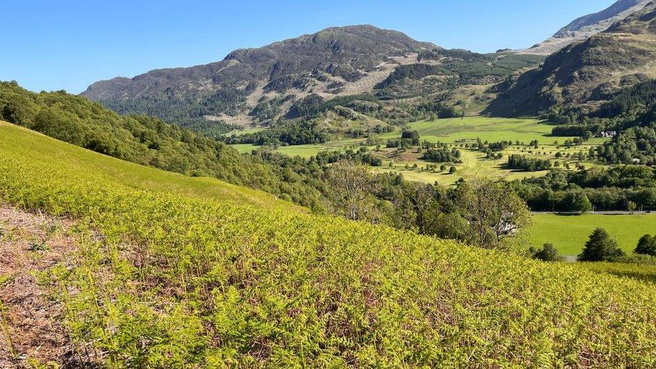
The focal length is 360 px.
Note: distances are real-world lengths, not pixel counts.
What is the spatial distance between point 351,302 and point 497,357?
18.3 feet

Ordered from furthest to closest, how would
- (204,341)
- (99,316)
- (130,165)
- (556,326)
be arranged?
(130,165) > (556,326) > (99,316) > (204,341)

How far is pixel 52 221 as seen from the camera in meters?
22.8

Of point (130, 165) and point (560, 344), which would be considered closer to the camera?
point (560, 344)

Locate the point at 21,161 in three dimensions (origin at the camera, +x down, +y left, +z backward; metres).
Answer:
(-2.47, 33.09, -38.53)

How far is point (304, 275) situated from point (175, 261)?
24.5 feet

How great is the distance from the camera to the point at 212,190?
191 ft

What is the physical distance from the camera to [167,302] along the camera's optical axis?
14352mm

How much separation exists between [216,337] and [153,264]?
799cm

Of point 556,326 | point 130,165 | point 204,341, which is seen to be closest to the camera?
point 204,341

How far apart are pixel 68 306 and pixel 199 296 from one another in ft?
17.2

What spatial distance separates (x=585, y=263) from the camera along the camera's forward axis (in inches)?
2395

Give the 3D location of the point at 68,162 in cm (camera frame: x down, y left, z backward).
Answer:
(-332, 3887, -5334)

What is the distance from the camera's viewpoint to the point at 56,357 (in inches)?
435

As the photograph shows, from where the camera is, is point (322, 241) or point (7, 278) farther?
point (322, 241)

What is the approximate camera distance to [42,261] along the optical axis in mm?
16891

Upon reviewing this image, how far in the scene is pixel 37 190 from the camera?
24.9 m

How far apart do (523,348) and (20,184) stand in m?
32.8

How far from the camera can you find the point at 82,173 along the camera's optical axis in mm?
42312

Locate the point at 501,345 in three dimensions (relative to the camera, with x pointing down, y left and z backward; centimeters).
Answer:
(530, -568, -1170)

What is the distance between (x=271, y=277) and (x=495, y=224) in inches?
2912

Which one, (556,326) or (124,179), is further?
(124,179)

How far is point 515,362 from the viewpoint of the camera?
40.1 feet
